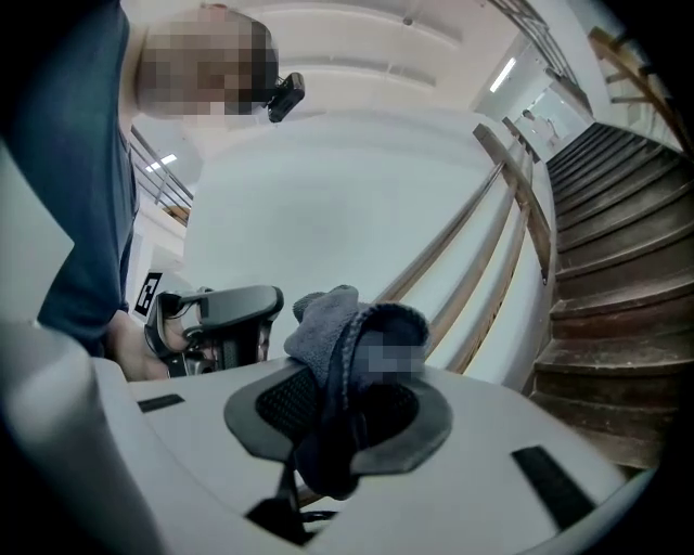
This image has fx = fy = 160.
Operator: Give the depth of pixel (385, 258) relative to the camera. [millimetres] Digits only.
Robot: 575
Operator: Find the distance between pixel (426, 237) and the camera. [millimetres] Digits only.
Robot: 624
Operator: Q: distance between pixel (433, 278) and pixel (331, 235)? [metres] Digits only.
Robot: 0.409
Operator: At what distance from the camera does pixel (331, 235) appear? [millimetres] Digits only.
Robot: 567
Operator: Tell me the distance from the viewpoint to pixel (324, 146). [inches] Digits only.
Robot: 26.2
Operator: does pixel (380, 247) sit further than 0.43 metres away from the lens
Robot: Yes.
